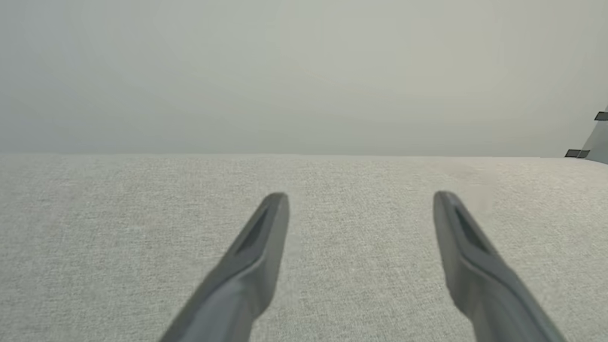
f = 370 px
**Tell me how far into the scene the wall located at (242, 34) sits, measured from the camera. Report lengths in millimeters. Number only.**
545

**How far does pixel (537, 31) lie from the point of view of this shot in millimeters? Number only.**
584

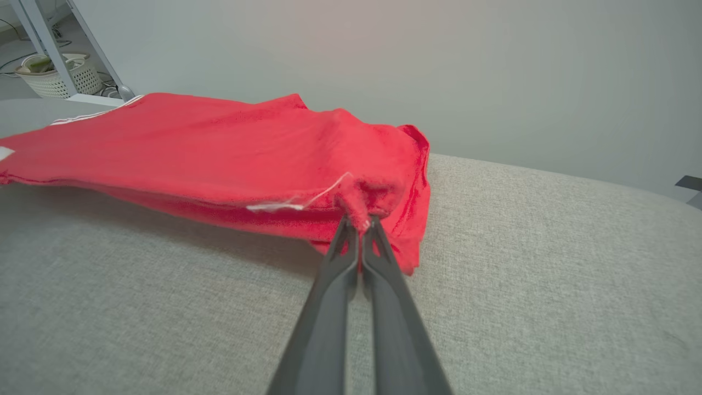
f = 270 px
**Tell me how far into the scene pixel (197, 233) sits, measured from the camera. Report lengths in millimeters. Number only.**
194

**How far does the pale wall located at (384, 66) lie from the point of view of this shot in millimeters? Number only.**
400

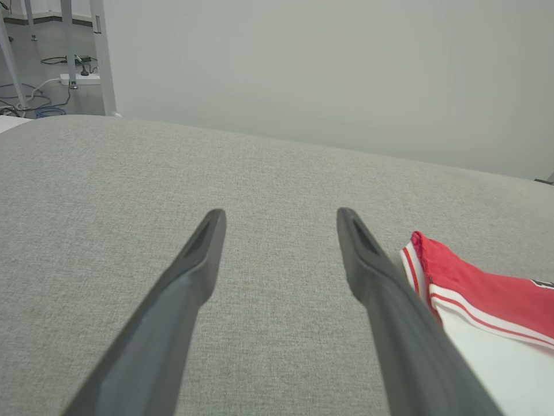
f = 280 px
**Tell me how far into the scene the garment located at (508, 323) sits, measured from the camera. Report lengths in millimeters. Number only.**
237

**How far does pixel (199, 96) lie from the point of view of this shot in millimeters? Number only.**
658

